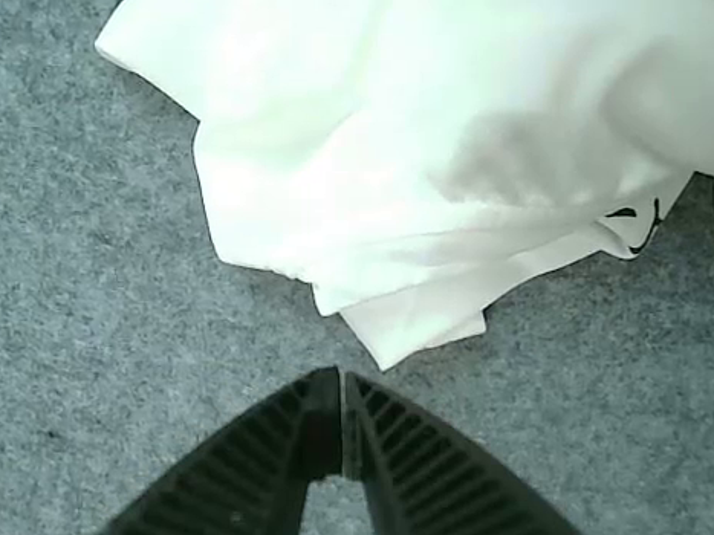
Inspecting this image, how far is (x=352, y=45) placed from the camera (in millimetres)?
193

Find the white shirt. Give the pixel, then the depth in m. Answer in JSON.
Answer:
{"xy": [471, 100], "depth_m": 0.174}

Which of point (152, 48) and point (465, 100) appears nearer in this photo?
point (465, 100)

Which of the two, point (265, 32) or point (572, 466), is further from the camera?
point (572, 466)

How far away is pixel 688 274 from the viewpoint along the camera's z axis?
21.5cm

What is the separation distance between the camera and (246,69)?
0.673 feet

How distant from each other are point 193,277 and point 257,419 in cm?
13.7

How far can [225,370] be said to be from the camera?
0.25m

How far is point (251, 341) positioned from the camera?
0.25 m

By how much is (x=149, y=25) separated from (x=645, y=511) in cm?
22.7

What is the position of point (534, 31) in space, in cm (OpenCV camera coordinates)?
(4.3, -5.7, 16.5)

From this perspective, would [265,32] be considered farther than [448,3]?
Yes

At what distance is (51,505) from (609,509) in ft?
0.69

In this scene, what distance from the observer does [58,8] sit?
0.23 meters

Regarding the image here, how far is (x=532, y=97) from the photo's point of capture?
16.6 cm

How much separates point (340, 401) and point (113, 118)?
0.513 ft

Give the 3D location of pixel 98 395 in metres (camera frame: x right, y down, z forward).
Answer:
(-0.097, 0.048, 0.262)

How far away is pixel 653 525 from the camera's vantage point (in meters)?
0.23
